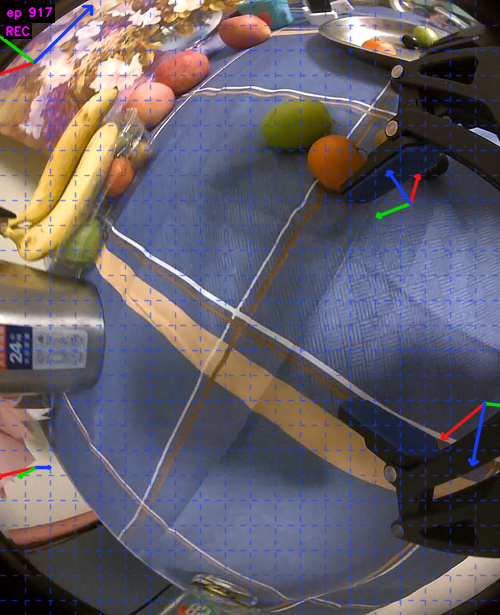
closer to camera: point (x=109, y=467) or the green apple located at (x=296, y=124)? the green apple located at (x=296, y=124)
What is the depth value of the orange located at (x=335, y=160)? about 107 millimeters
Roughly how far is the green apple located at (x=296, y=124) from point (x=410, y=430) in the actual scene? about 174 millimeters
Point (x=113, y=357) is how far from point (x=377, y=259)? about 221 millimeters
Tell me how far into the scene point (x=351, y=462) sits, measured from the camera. about 110 millimeters
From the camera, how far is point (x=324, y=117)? about 117 millimeters
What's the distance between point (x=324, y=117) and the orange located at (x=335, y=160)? about 47 millimeters
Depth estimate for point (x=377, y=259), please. about 121 millimeters
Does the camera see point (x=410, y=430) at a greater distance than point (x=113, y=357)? no
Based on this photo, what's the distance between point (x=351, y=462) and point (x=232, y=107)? about 307 millimeters
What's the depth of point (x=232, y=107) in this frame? about 172 millimeters
